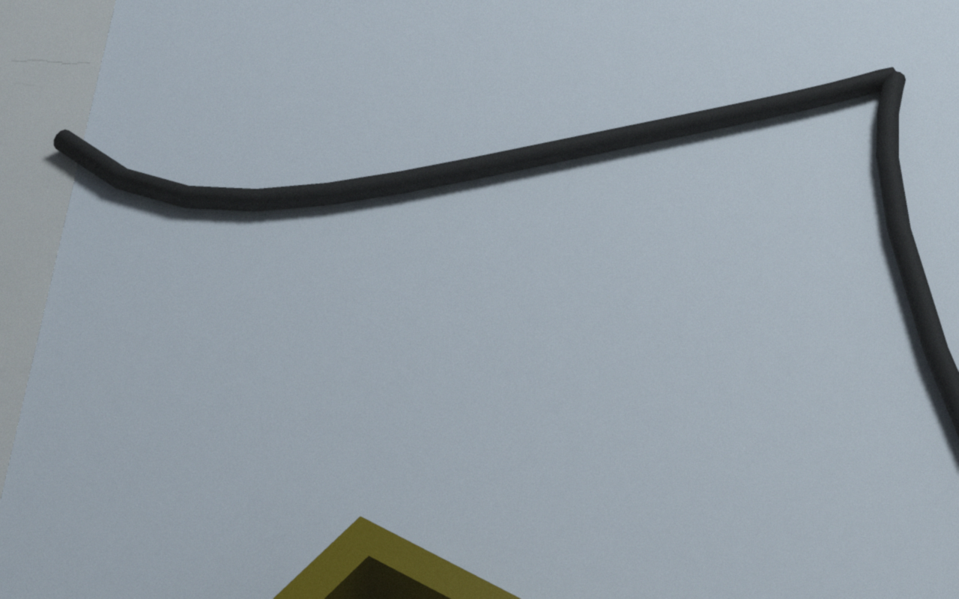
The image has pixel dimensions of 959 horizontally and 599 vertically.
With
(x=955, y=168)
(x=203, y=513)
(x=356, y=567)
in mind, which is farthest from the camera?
(x=955, y=168)

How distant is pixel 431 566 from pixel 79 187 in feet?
0.49

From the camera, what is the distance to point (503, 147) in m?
0.50

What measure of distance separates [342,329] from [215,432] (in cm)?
3.9

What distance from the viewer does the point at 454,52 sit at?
0.53 m

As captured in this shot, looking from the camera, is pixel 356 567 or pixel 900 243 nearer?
pixel 356 567

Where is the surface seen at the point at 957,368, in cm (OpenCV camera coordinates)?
(9.5, 1.4, 44.5)

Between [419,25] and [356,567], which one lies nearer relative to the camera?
[356,567]

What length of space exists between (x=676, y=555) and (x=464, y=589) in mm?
47

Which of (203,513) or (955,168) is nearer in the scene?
(203,513)

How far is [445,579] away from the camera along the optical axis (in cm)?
37.5

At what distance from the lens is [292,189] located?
0.48 meters

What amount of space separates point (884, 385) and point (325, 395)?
11.0 centimetres

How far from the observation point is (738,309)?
1.501 ft

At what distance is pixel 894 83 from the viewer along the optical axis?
517 millimetres

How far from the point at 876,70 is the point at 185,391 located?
0.617 ft

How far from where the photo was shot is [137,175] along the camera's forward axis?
0.48m

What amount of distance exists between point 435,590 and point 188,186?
5.43 inches

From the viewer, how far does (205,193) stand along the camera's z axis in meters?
0.47

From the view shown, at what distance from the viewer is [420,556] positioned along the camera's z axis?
379mm

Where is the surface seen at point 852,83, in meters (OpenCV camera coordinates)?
(0.086, -0.050, 0.517)

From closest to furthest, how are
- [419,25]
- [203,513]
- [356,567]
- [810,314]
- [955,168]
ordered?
[356,567] < [203,513] < [810,314] < [955,168] < [419,25]

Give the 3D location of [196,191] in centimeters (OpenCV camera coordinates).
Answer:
(-6.0, -2.3, 47.5)
